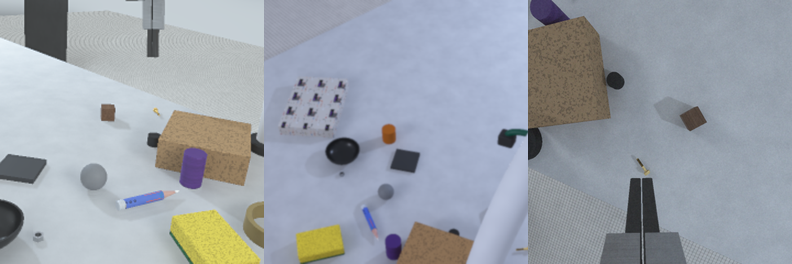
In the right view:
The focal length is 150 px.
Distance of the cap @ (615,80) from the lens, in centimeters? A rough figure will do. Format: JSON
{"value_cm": 27}
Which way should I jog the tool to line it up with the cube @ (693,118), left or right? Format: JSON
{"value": "right"}
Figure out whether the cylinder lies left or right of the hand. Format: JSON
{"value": "left"}
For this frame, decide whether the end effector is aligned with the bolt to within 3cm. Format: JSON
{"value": false}
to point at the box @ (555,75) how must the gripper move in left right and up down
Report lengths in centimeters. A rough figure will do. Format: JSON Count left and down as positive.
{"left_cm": 14, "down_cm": -12}
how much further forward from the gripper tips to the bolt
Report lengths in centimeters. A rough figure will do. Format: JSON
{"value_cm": 13}
